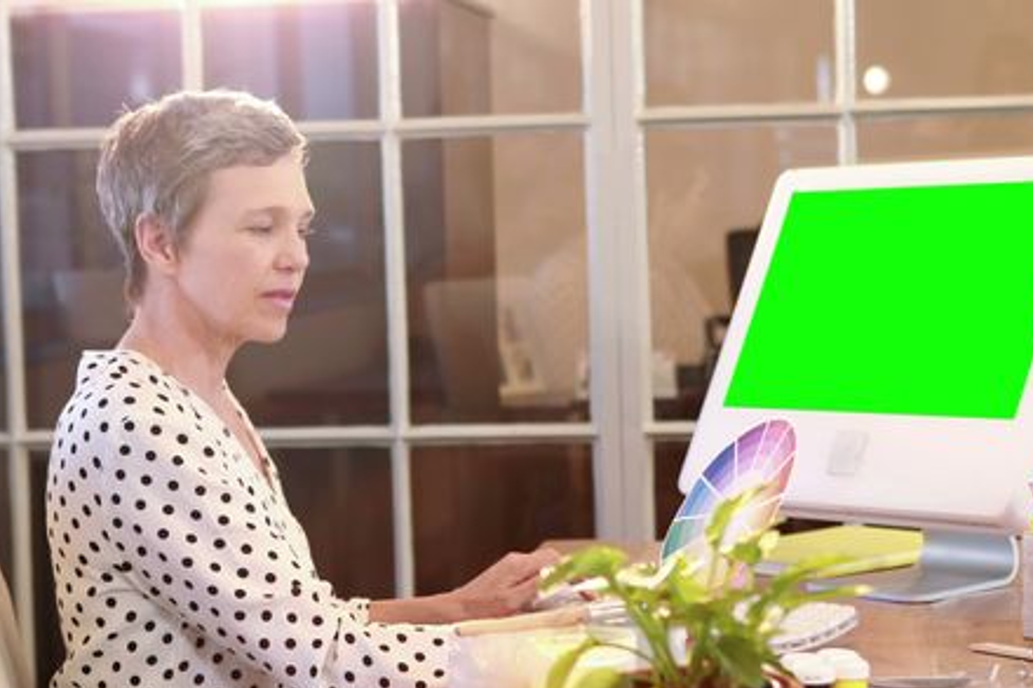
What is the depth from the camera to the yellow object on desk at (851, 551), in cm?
234.4
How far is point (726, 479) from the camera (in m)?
1.79
